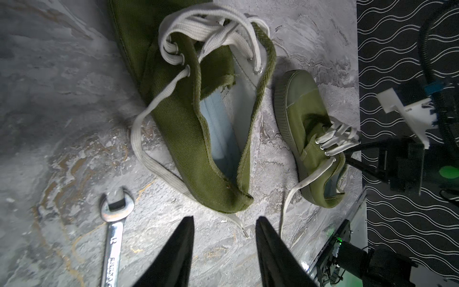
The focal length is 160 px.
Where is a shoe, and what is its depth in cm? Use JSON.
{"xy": [318, 139], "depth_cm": 28.3}
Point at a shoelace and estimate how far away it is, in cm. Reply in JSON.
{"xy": [206, 30], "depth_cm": 11.4}
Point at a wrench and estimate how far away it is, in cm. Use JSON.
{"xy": [113, 216], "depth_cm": 14.6}
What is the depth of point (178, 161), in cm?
14.8
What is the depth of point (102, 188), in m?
0.145
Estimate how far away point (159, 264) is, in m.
0.063
